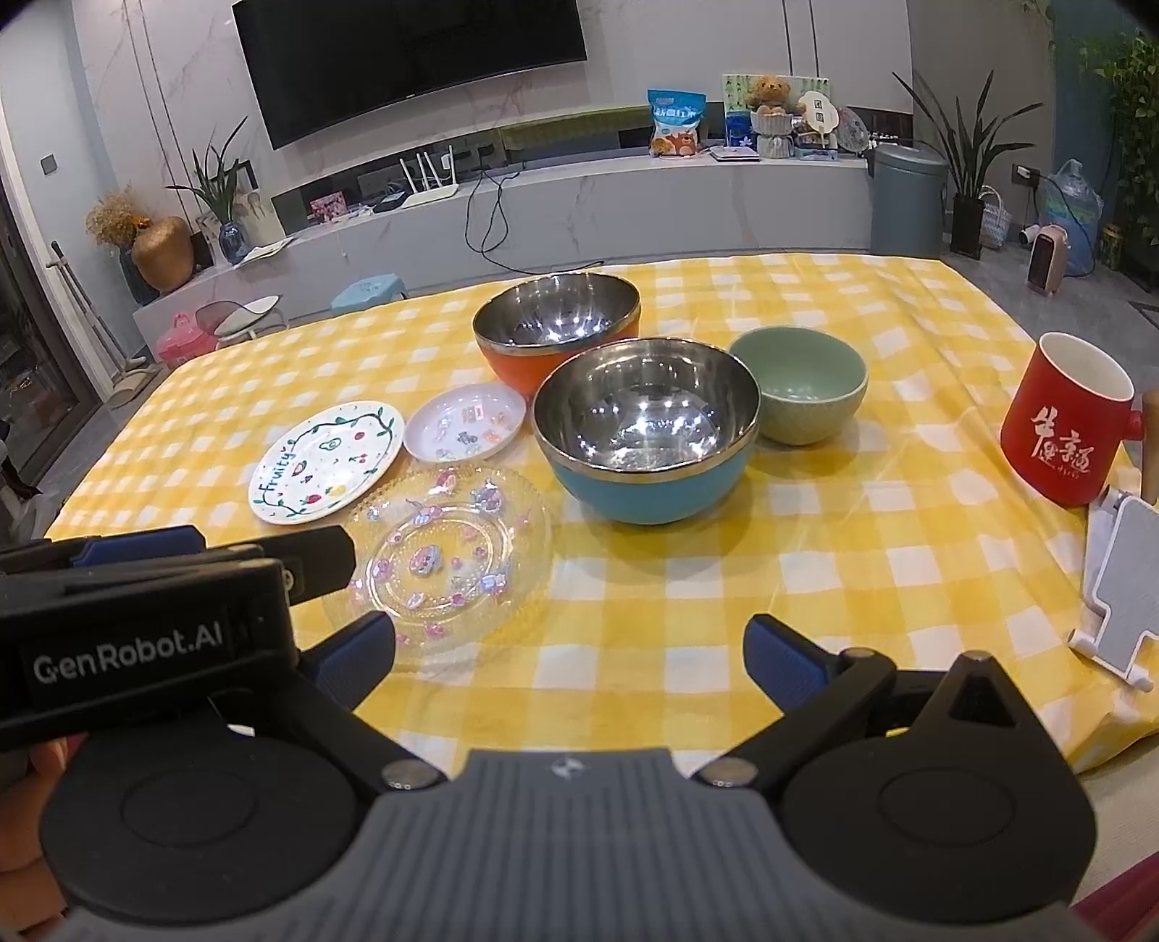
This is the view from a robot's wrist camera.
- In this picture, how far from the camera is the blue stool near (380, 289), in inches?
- That's 58.4 in.
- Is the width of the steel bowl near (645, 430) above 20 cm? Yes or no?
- No
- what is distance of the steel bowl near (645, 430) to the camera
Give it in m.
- About 0.326 m.
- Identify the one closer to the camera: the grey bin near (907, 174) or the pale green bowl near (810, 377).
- The pale green bowl is in front.
